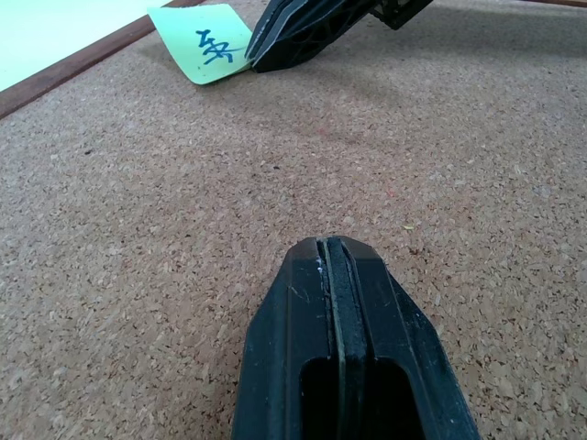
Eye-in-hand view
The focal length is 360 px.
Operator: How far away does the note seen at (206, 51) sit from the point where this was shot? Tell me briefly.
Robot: I'd say 19.7 cm.
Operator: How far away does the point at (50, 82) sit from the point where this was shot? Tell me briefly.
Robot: I'd say 18.3 cm.
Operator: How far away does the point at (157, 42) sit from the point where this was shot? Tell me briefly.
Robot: I'd say 21.7 cm.
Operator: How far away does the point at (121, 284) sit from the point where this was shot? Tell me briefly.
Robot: I'd say 10.6 cm.
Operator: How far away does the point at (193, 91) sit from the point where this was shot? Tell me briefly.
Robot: I'd say 17.7 cm.
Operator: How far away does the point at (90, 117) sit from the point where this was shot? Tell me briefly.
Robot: I'd say 16.4 cm.
